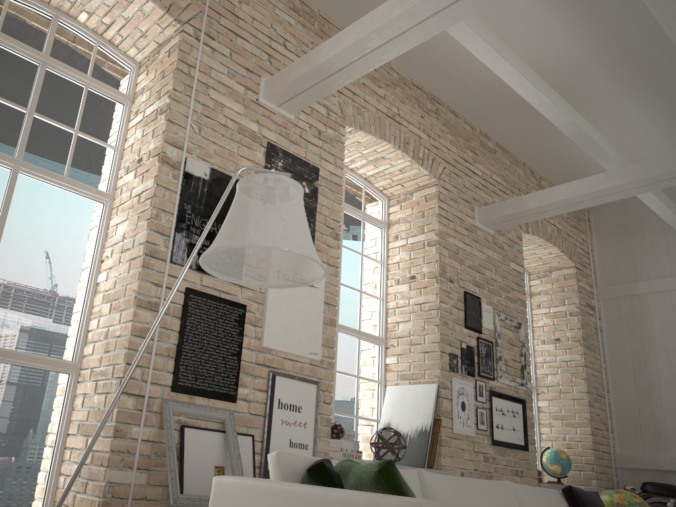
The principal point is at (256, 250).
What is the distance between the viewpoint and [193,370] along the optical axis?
3.77 meters

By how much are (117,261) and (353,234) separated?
2.97 meters

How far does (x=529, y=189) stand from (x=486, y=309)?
7.26 feet

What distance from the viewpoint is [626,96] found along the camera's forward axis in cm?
626

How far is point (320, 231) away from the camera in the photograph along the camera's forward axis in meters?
4.87

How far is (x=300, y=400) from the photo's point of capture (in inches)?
170

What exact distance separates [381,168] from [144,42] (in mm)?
2845

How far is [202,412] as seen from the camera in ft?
12.3

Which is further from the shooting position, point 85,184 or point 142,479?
point 85,184

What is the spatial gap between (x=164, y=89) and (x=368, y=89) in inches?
91.8

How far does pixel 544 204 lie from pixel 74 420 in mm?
4907

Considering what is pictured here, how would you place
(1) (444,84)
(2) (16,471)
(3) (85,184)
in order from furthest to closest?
(1) (444,84), (3) (85,184), (2) (16,471)

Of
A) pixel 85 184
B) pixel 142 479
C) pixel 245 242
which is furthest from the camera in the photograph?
pixel 85 184

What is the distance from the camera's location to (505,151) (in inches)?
292

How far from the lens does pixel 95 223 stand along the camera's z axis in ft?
14.2

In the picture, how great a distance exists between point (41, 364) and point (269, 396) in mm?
1548

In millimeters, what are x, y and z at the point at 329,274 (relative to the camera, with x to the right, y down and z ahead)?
(598, 201, 4834)

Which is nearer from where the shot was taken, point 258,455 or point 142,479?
point 142,479

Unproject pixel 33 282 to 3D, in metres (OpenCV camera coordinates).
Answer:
(-1.50, 0.22, 3.96)

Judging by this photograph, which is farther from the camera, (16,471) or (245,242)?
(16,471)

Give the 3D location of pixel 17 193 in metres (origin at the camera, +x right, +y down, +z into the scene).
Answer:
(-1.63, -0.39, 4.02)

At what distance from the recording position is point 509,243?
696 cm

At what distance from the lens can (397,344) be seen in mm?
6008
